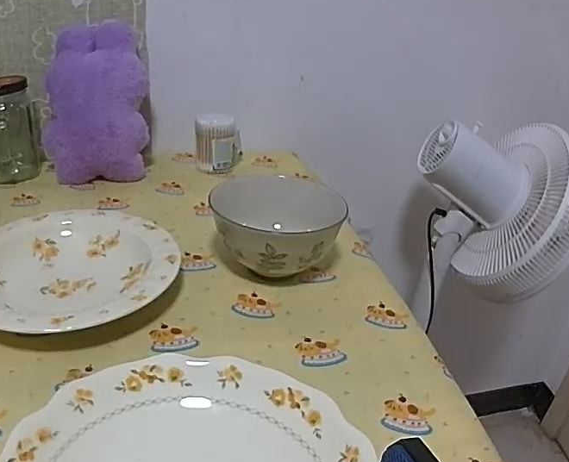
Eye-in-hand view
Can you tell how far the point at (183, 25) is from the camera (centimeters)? ~70.7 centimeters
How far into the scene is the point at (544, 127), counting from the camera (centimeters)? ~74.7 centimeters
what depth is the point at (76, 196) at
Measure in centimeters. ~61.7 centimeters
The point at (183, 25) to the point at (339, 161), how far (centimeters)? ~32.7 centimeters
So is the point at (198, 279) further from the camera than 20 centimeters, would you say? Yes
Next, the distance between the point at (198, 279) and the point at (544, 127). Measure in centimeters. ~59.5 centimeters
